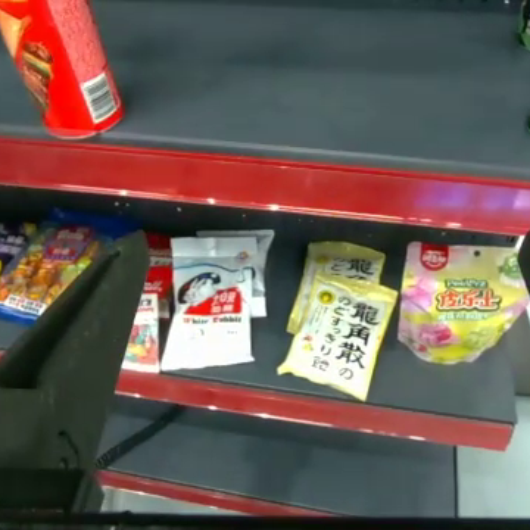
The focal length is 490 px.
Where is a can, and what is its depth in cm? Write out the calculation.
Position in the image: (46, 27)
Edges: (23, 76), (99, 40)
Apparent size = sqrt((99 - 23)**2 + (76 - 40)**2) = 84 px
True size ~ 5.9 cm
Distance = focal length * true size / apparent size = 490 * 5.9 / 84 = 34.4 cm
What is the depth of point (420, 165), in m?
0.364
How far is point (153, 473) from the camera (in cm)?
99.5
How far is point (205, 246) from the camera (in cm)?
79.3
